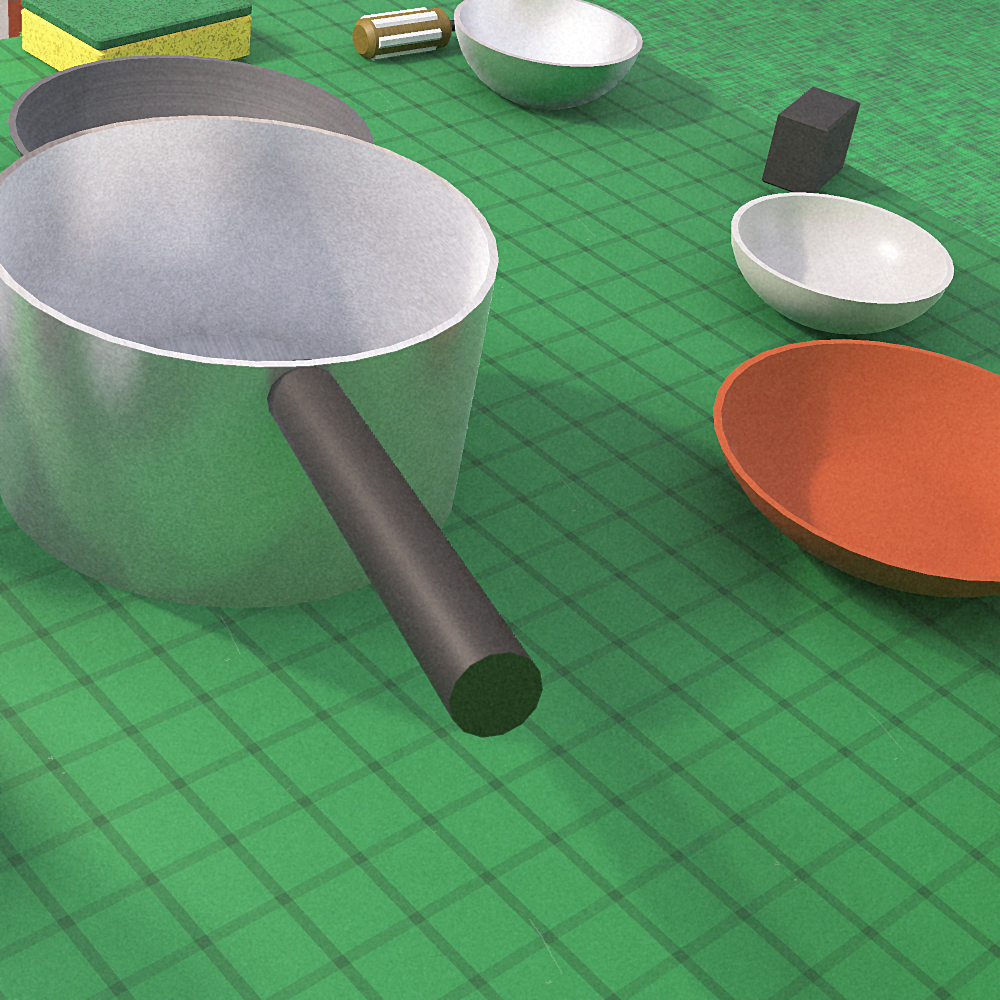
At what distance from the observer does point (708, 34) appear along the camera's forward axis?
2848 mm

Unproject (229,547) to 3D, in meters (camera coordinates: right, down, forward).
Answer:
(-0.086, 0.015, 0.556)

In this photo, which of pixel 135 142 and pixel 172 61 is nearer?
pixel 135 142

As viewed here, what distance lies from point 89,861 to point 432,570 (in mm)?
143

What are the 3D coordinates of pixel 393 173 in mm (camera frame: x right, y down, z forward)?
(-39, -119, 642)

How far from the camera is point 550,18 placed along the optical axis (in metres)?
0.963

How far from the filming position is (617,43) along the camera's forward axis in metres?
0.946

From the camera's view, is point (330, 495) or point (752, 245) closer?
point (330, 495)

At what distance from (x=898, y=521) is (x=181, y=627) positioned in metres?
0.271

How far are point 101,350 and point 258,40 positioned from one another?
18.69 inches

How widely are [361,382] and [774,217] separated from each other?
0.337 meters

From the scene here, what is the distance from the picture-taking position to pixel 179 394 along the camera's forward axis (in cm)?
52.0

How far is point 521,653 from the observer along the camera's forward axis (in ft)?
1.260

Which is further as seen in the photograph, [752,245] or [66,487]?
[752,245]

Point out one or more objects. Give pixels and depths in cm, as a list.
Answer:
- bowl (547, 41): 96.4 cm
- screwdriver (402, 33): 94.0 cm

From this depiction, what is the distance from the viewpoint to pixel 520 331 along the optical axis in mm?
738

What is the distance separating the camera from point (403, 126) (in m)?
0.884

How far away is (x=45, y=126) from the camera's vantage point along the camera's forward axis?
0.760m
